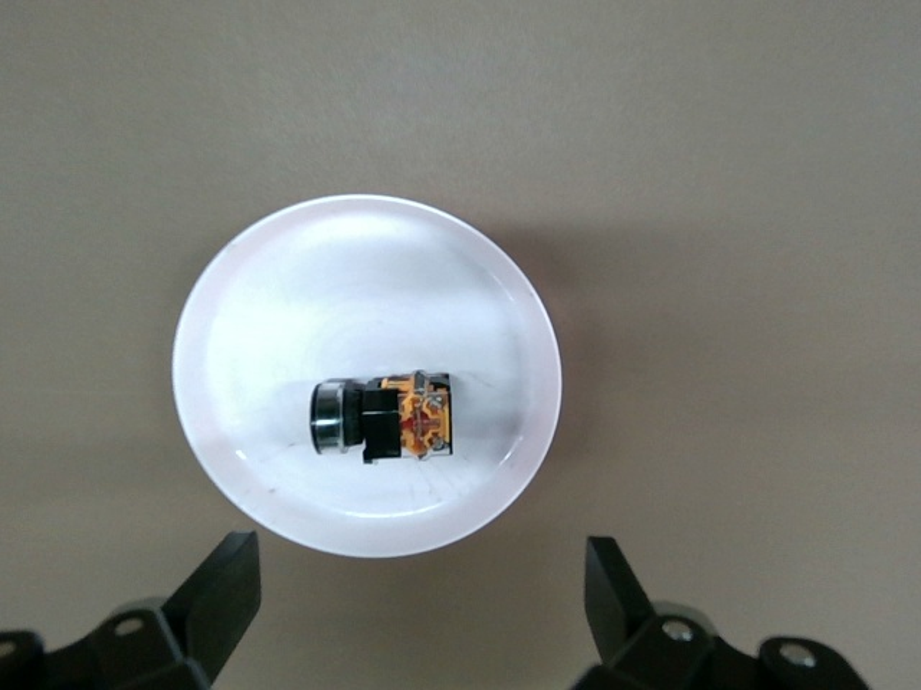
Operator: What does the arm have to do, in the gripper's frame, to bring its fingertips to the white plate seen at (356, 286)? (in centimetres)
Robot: Along the gripper's own axes, the white plate is offset from the fingertips by 4.0 centimeters to the left, 7.6 centimeters up and 11.5 centimeters forward.
